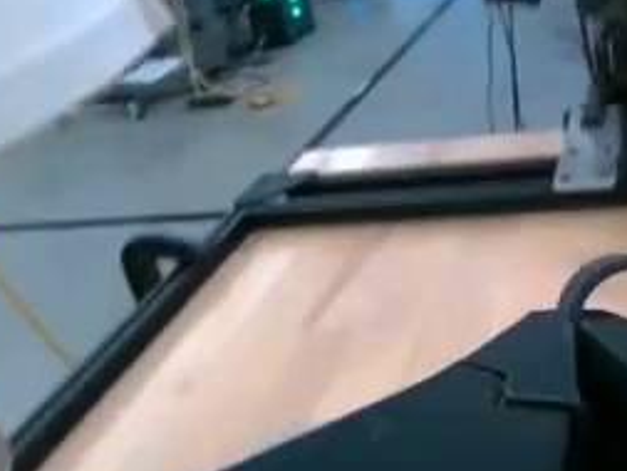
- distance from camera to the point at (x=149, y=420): 0.54 m
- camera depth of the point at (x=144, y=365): 0.60 m
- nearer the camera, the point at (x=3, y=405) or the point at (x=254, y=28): the point at (x=3, y=405)
